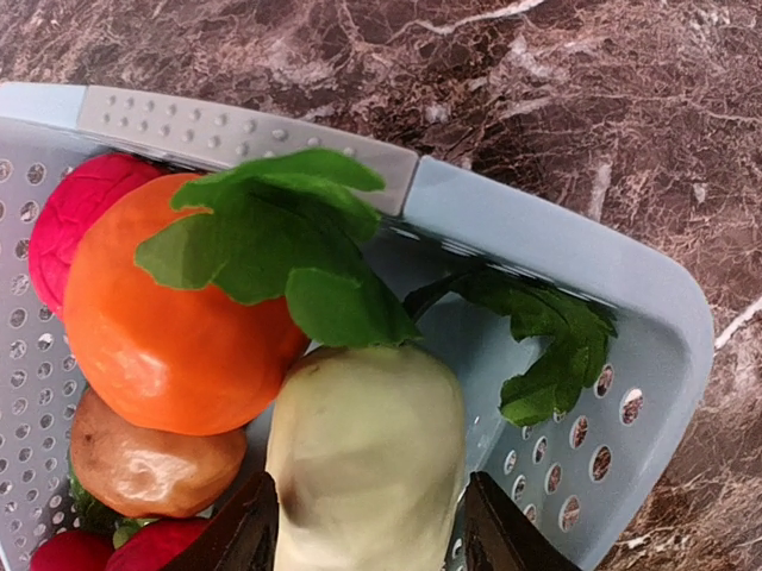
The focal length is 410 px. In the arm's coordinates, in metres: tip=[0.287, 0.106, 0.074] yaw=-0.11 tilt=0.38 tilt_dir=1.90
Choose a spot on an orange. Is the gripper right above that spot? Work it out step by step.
Orange: pixel (192, 363)
Going straight down, the gripper lands at: (371, 492)
Gap right in the picture ≈ -0.036 m
Gap up in the picture ≈ 0.036 m
Picture right, in the arm's axes = (cos(yaw), sin(yaw)) = (cos(-0.11), sin(-0.11)) = (0.994, -0.110)
Picture up, in the arm's axes = (-sin(yaw), cos(yaw)) = (0.110, 0.994)
Move = gap right · picture right + gap up · picture up = -0.036 · (0.994, -0.110) + 0.036 · (0.110, 0.994) = (-0.032, 0.040) m
Goal = tip + move = (0.287, 0.106) + (-0.032, 0.040) = (0.255, 0.146) m
Length of the move = √((-0.032)² + 0.040²) = 0.051 m
Lined up (within 0.02 m)? 0.051 ≥ 0.02, so no
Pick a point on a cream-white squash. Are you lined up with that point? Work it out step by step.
Cream-white squash: pixel (366, 449)
Going straight down, the gripper lands at: (371, 492)
Gap right in the picture ≈ -0.001 m
Gap up in the picture ≈ 0.013 m
Picture right, in the arm's axes = (cos(yaw), sin(yaw)) = (cos(-0.11), sin(-0.11)) = (0.994, -0.110)
Picture up, in the arm's axes = (-sin(yaw), cos(yaw)) = (0.110, 0.994)
Move = gap right · picture right + gap up · picture up = -0.001 · (0.994, -0.110) + 0.013 · (0.110, 0.994) = (0.000, 0.013) m
Goal = tip + move = (0.287, 0.106) + (0.000, 0.013) = (0.287, 0.119) m
Length of the move = √(0.000² + 0.013²) = 0.013 m
Lined up (within 0.02 m)? 0.013 < 0.02, so yes
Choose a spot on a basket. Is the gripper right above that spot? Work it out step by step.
Basket: pixel (580, 472)
Going straight down, the gripper lands at: (371, 492)
Gap right in the picture ≈ 0.052 m
Gap up in the picture ≈ 0.007 m
Picture right, in the arm's axes = (cos(yaw), sin(yaw)) = (cos(-0.11), sin(-0.11)) = (0.994, -0.110)
Picture up, in the arm's axes = (-sin(yaw), cos(yaw)) = (0.110, 0.994)
Move = gap right · picture right + gap up · picture up = 0.052 · (0.994, -0.110) + 0.007 · (0.110, 0.994) = (0.052, 0.001) m
Goal = tip + move = (0.287, 0.106) + (0.052, 0.001) = (0.339, 0.107) m
Length of the move = √(0.052² + 0.001²) = 0.052 m
Lined up (within 0.02 m)? 0.052 ≥ 0.02, so no
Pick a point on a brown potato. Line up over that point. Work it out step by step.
Brown potato: pixel (147, 472)
Going straight down, the gripper lands at: (371, 492)
Gap right in the picture ≈ -0.082 m
Gap up in the picture ≈ -0.015 m (measured parallel to the ground, though from here the point appears above the landing spot)
Picture right, in the arm's axes = (cos(yaw), sin(yaw)) = (cos(-0.11), sin(-0.11)) = (0.994, -0.110)
Picture up, in the arm's axes = (-sin(yaw), cos(yaw)) = (0.110, 0.994)
Move = gap right · picture right + gap up · picture up = -0.082 · (0.994, -0.110) + (-0.015) · (0.110, 0.994) = (-0.083, -0.006) m
Goal = tip + move = (0.287, 0.106) + (-0.083, -0.006) = (0.204, 0.100) m
Length of the move = √((-0.083)² + (-0.006)²) = 0.083 m
Lined up before the move (within 0.02 m)? 0.083 ≥ 0.02, so no
